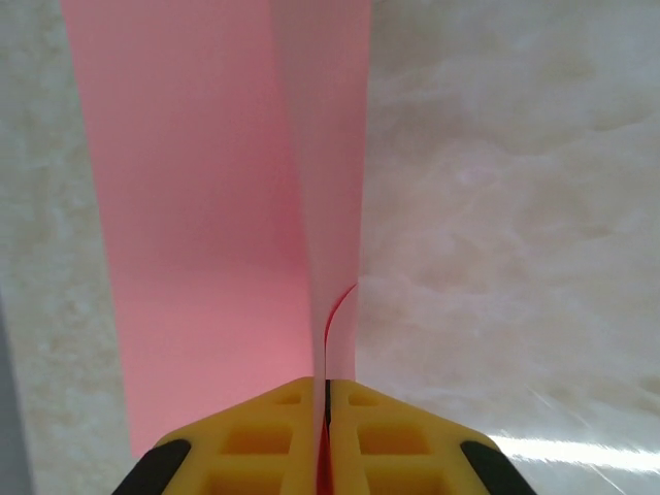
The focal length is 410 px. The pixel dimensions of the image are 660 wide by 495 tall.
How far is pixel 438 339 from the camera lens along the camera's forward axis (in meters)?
0.21

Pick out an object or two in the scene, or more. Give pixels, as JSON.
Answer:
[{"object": "paper", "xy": [196, 206]}]

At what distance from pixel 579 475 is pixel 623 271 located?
0.10 m

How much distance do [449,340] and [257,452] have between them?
154 millimetres

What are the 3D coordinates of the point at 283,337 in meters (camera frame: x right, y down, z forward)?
(-0.022, 0.048, 0.226)

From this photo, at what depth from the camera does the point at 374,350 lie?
0.22 m

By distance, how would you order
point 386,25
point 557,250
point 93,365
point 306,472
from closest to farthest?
point 306,472, point 557,250, point 386,25, point 93,365

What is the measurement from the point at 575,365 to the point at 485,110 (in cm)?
12.4

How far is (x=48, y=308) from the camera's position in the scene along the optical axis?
35.5cm

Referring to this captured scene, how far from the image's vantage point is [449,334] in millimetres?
206

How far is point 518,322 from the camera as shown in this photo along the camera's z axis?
0.626 feet

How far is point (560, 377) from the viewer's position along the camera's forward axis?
0.19m

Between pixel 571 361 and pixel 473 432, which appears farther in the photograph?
pixel 571 361

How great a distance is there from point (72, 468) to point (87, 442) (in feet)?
0.13

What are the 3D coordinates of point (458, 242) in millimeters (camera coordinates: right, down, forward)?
(66, -4, 199)

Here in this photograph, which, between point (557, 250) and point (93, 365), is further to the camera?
point (93, 365)

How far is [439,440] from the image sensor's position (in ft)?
0.21

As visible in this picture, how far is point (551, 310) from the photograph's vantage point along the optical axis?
18.4cm
